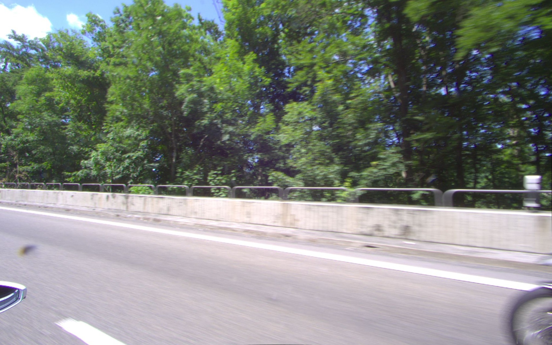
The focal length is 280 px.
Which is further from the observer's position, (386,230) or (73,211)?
(73,211)

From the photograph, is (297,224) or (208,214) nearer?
(297,224)

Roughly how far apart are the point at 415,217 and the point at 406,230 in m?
0.34

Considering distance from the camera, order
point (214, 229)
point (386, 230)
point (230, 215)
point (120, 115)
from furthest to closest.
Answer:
point (120, 115) > point (230, 215) > point (214, 229) > point (386, 230)

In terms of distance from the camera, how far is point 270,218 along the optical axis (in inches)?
323

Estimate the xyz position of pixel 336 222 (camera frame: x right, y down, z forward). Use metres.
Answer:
(1.53, 1.09, 7.13)

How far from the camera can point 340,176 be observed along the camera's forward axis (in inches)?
517

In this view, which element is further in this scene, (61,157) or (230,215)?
(61,157)

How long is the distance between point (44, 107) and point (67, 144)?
10.6ft

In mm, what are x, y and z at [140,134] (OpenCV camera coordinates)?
(-10086, -3083, 20961)

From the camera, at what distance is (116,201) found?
1259 centimetres

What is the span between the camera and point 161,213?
10.9m

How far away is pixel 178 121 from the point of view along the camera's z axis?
20.2m

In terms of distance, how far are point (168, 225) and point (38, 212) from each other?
26.3 feet

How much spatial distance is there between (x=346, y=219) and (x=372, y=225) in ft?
2.12

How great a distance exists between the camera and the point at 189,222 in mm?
9103

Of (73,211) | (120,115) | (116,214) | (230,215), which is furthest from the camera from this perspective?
(120,115)

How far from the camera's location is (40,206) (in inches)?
586

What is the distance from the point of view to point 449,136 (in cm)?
1247

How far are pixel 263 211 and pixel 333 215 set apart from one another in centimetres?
218

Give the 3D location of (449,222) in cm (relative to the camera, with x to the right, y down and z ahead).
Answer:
(357, 89, 582)

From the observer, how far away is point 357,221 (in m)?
6.84

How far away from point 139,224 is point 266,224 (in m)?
4.45
